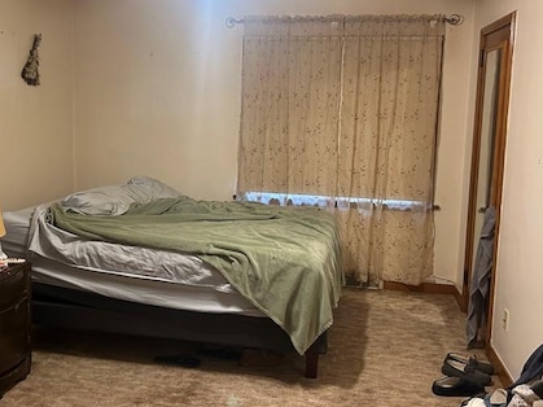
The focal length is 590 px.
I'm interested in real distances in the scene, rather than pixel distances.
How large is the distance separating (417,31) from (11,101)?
10.1 ft

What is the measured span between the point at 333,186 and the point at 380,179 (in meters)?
0.37

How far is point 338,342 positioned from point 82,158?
2.81m

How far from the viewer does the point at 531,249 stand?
9.66ft

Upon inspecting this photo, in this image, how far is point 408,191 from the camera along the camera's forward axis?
477cm

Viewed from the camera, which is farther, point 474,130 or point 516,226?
point 474,130

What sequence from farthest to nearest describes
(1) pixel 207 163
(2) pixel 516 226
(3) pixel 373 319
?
1. (1) pixel 207 163
2. (3) pixel 373 319
3. (2) pixel 516 226

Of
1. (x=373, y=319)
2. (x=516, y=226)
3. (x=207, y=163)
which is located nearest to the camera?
(x=516, y=226)

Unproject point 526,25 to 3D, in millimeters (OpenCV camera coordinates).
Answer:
(1320, -929, 3147)

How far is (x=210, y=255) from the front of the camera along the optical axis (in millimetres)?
3192

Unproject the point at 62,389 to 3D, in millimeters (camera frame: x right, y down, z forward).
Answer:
(-1077, 959, 3007)

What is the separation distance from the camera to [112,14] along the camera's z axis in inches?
192

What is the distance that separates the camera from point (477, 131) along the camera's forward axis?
4.32 meters

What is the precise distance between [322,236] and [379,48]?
69.4 inches

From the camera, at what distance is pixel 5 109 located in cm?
393

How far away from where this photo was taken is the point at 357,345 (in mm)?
3778

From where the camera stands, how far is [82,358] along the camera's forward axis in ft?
11.1

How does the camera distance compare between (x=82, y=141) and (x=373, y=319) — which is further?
(x=82, y=141)

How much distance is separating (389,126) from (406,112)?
17 cm

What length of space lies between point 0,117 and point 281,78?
216cm

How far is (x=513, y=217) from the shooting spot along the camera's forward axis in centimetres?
324

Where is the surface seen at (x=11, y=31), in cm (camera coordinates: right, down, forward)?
(-183, -120, 394)
